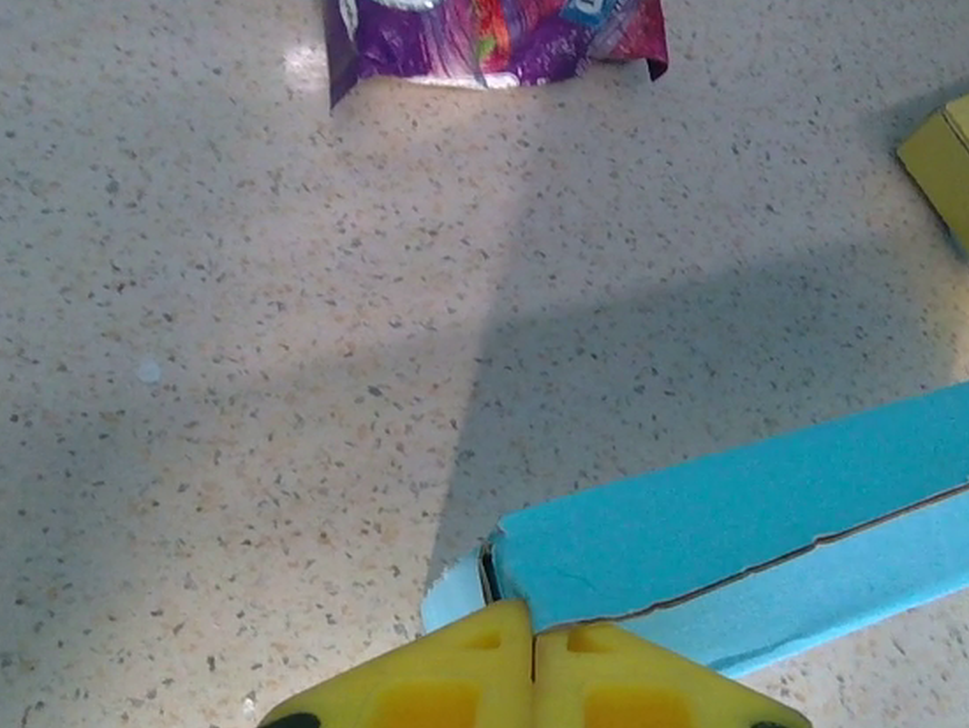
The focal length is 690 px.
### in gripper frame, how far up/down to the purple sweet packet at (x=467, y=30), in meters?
Move the gripper 0.08 meters up.

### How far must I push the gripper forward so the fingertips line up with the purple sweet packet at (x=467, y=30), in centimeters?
That'd be 23 centimeters.

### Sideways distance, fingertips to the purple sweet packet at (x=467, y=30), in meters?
That's 0.03 meters left.

